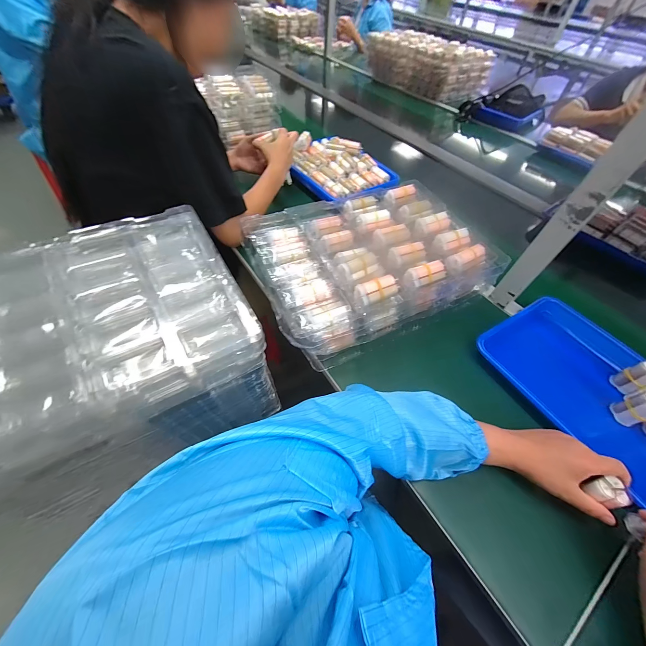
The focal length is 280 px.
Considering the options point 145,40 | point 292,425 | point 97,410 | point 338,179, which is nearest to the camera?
point 292,425

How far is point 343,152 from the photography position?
815 mm

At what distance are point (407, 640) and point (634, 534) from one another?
1.318ft

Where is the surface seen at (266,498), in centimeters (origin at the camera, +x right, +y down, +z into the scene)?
(-3.1, 9.7, 15.3)

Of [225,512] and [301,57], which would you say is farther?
[301,57]

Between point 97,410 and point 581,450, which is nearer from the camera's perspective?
point 97,410

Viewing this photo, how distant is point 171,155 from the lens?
0.513m

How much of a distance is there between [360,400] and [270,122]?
98.7cm

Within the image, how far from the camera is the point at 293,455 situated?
197mm

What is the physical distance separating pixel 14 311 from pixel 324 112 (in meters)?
2.432

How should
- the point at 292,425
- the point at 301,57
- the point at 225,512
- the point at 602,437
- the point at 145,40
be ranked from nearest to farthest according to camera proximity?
1. the point at 225,512
2. the point at 292,425
3. the point at 145,40
4. the point at 602,437
5. the point at 301,57

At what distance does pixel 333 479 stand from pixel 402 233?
0.441 m

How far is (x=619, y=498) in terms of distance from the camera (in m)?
0.339

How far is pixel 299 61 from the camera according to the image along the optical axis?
81.51 inches

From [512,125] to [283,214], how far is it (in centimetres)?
131.8

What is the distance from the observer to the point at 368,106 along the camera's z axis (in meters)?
1.771

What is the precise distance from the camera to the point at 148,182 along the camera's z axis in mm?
539

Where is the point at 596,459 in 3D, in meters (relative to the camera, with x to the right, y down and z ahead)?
(0.349, 0.174, 0.353)

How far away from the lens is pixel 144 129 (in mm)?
491

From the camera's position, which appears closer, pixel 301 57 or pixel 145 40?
pixel 145 40

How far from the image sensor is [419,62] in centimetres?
142.1

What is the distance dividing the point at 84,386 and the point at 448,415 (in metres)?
0.447

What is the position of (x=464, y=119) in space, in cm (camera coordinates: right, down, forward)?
(68.9, -99.2, 135.1)
